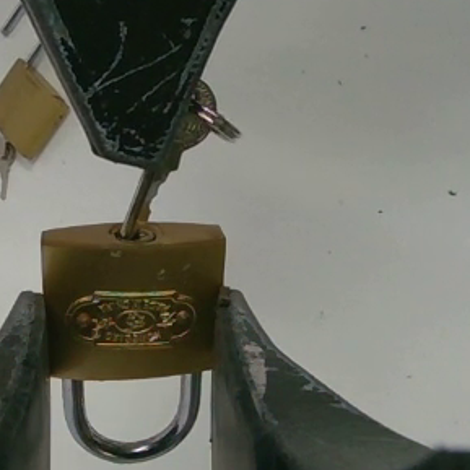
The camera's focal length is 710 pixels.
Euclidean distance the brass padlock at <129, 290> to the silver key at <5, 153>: 43 centimeters.
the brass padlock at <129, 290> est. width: 3 centimeters.
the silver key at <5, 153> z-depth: 55 centimeters.
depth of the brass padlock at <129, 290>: 14 centimeters.
